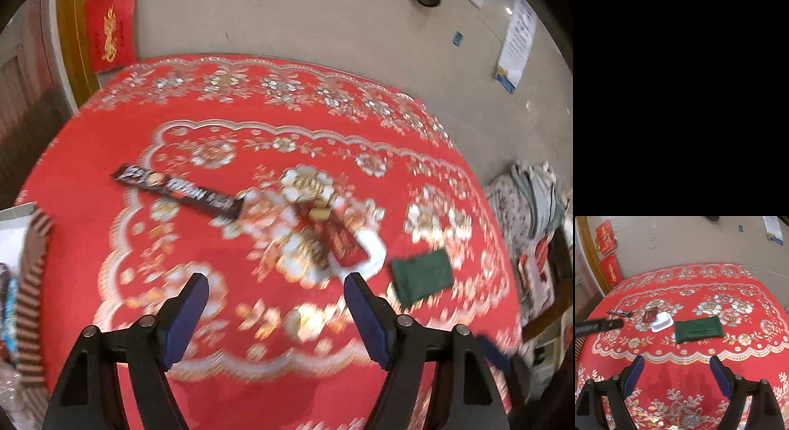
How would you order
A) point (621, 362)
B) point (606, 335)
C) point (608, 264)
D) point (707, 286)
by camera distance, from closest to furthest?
point (621, 362)
point (606, 335)
point (707, 286)
point (608, 264)

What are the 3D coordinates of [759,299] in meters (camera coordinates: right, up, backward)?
(0.246, 0.079, -0.247)

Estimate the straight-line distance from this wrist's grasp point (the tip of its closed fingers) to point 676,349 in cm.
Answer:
5.8

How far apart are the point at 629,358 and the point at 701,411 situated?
0.557ft

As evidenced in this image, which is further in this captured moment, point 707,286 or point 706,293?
point 707,286

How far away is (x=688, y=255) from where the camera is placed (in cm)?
52.6

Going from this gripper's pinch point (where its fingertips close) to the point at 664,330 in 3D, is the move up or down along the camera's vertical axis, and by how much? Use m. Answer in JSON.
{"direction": "up", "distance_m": 0.028}

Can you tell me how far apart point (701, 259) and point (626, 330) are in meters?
0.580

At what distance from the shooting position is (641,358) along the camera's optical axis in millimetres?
98

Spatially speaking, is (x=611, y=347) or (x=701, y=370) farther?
(x=611, y=347)

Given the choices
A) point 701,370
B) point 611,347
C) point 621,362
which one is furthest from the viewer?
point 611,347

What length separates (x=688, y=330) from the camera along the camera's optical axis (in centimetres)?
19.8

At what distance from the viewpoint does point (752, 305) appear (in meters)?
0.232

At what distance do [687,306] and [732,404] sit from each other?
0.244 m

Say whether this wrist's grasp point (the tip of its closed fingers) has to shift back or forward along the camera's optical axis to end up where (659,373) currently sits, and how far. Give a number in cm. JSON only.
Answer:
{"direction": "forward", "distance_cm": 2.9}

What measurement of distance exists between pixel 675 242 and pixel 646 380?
2.192ft

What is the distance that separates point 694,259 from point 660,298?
0.420 m

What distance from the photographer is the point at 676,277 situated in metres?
0.424

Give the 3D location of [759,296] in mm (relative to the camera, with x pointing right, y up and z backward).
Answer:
(257, 92, -257)

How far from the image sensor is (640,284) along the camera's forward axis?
0.445m

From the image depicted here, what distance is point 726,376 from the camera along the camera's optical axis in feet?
0.237

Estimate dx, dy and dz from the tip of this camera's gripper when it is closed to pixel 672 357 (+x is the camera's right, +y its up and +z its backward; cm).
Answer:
(-1.1, -1.7, -4.8)

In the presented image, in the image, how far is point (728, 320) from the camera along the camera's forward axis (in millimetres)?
213

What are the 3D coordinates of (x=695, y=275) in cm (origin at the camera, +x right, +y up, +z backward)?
(5.8, 20.4, -40.5)

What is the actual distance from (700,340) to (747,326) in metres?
0.114

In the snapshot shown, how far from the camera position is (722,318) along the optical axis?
219mm

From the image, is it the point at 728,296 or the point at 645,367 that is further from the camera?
the point at 728,296
